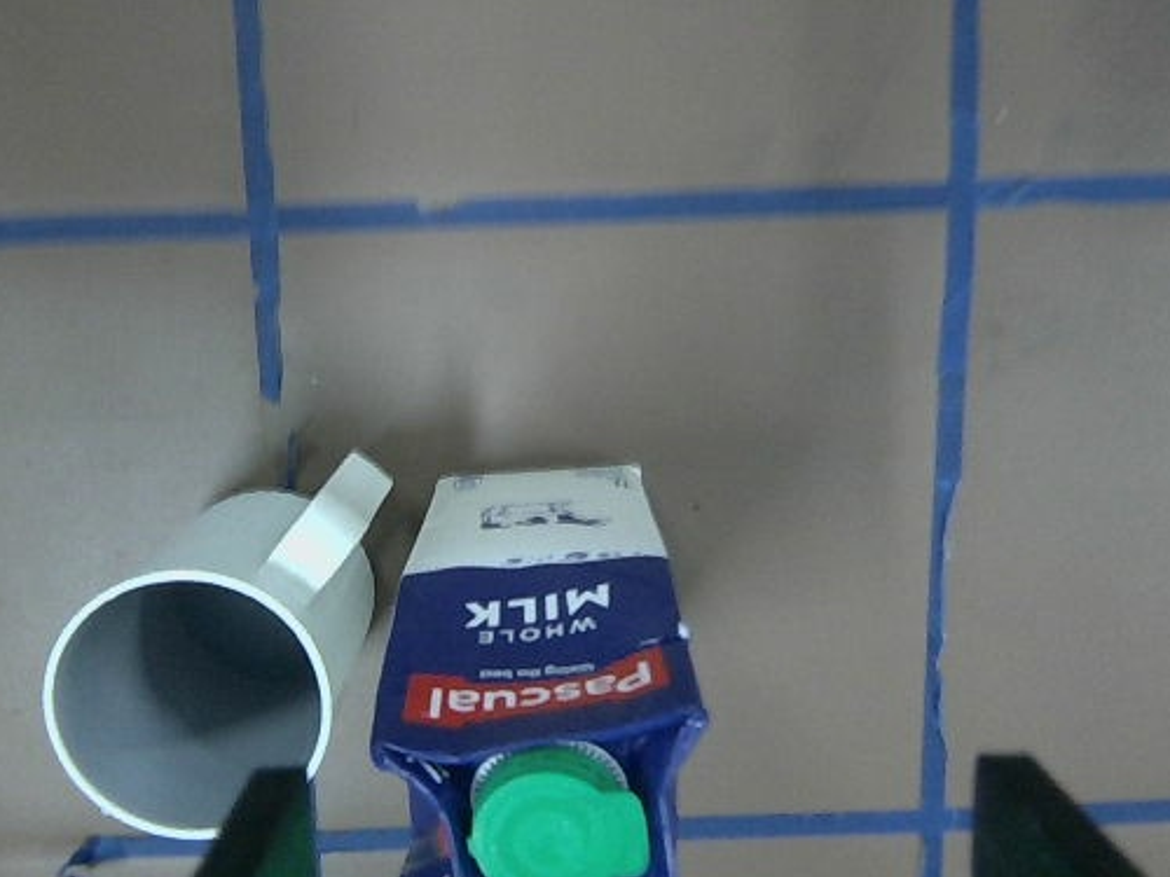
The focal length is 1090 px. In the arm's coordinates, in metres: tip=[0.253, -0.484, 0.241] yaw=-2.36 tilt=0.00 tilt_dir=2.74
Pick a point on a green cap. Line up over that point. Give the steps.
Green cap: at (558, 817)
Where the gripper would land: (600, 553)
Offset right in the picture: about -0.012 m
Offset up in the picture: about -0.030 m
Picture right, in the arm's axes = (cos(yaw), sin(yaw)) = (cos(-2.36), sin(-2.36)) = (-0.710, -0.704)
Picture up, in the arm's axes = (-sin(yaw), cos(yaw)) = (0.704, -0.710)
Move = offset right * picture right + offset up * picture up = -0.012 * (-0.710, -0.704) + (-0.030) * (0.704, -0.710) = (-0.013, 0.030) m
Goal = tip + move = (0.253, -0.484) + (-0.013, 0.030) = (0.240, -0.454) m
Distance to move = sqrt((-0.013)^2 + 0.030^2) = 0.033 m
Lined up before moving (within 0.02 m)? 0.033 >= 0.02, so no
